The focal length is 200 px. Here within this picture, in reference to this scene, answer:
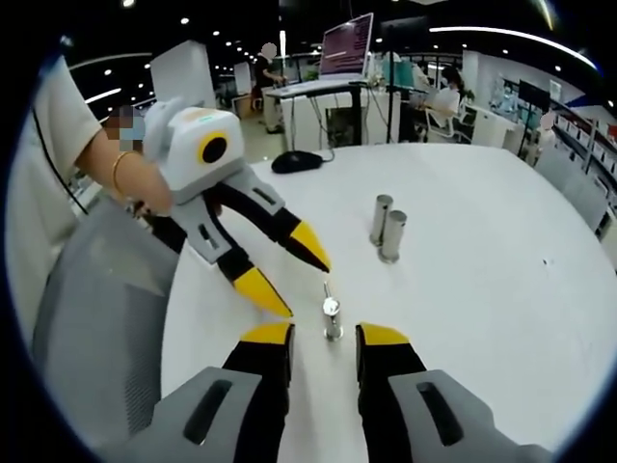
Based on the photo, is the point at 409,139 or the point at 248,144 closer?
the point at 409,139

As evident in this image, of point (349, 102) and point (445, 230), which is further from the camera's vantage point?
point (349, 102)

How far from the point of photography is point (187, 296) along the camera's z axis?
21.5cm

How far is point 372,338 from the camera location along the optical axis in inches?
3.46

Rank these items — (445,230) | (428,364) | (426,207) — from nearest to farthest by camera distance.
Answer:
(428,364), (445,230), (426,207)

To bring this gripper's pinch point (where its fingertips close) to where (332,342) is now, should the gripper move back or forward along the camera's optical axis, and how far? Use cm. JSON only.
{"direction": "forward", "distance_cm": 4.7}

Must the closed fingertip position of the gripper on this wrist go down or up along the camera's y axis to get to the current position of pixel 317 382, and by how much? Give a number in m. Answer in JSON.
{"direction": "down", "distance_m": 0.066}

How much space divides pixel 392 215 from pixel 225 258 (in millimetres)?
160

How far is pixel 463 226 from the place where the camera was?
266mm

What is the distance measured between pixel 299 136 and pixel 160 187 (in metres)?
1.983

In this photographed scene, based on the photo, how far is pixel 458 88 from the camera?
130.0 centimetres

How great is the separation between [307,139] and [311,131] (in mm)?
100

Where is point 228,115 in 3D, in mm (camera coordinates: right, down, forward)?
(-67, -89, 122)

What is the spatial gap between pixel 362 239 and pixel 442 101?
218.5cm

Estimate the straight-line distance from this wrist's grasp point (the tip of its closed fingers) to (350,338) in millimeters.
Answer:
65

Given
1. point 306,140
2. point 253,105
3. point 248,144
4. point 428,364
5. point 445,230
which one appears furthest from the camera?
point 253,105

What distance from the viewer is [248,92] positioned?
162.41 inches

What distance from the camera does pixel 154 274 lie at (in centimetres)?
23.0

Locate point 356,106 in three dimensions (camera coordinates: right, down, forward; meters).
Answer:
(0.144, -0.500, 0.672)

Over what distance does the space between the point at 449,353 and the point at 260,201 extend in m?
0.234

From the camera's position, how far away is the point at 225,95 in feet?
13.002

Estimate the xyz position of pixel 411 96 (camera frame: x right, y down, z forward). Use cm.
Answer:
(102.2, -153.7, 171.6)

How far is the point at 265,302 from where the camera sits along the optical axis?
0.458 feet

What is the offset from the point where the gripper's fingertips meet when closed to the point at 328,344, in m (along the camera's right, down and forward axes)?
(0.005, 0.040, 0.046)

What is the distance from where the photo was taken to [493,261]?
0.211 m

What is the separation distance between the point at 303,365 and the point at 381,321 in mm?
86

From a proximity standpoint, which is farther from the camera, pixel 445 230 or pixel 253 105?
pixel 253 105
